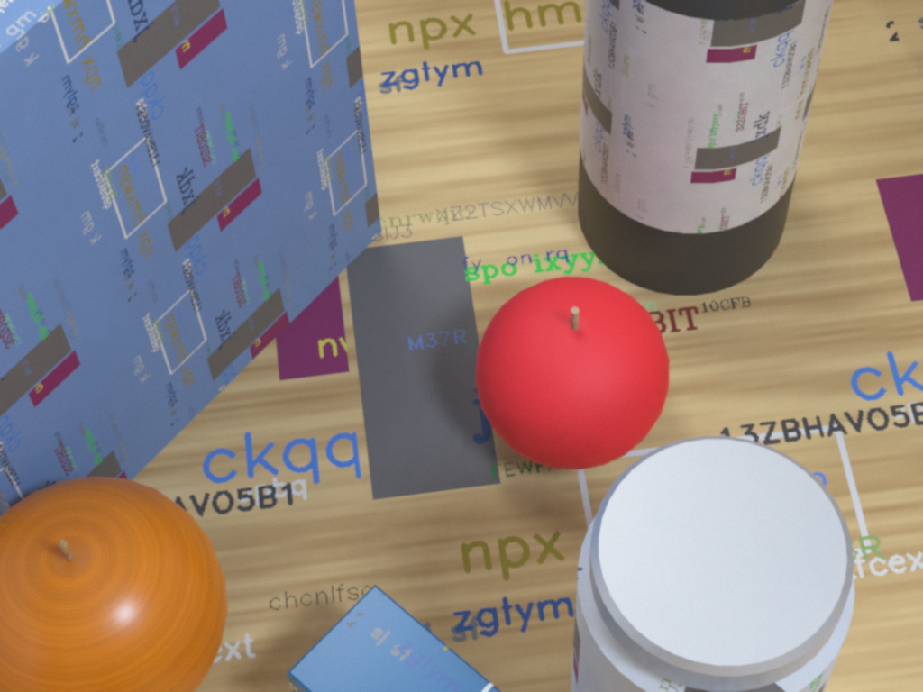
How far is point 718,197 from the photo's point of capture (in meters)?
0.619

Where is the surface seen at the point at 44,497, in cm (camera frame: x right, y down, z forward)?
(-12.5, 4.5, 56.3)

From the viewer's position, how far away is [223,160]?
0.569 meters

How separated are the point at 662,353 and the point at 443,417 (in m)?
0.084

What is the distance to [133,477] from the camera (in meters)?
0.639

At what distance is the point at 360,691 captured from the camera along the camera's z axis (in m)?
0.554

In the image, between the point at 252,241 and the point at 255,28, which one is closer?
the point at 255,28

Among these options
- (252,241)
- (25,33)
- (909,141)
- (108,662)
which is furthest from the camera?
(909,141)

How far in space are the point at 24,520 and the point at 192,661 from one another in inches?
2.55

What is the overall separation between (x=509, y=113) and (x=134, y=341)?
19.5 cm

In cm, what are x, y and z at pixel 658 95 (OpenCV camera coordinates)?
(6.0, -7.7, 57.8)

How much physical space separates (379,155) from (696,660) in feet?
0.981

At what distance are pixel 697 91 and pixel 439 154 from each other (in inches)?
6.17

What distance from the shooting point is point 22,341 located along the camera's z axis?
53.6 cm

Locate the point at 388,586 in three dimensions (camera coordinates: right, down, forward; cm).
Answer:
(-2.4, 7.9, 61.8)

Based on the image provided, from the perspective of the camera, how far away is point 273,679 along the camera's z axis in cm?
60.3

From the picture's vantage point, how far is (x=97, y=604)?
540mm

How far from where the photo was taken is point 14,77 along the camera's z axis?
466 millimetres

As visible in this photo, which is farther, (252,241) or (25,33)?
(252,241)

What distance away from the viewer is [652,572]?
47.3cm

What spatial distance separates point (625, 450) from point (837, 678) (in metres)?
0.098

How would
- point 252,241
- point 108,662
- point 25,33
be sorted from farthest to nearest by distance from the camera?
1. point 252,241
2. point 108,662
3. point 25,33
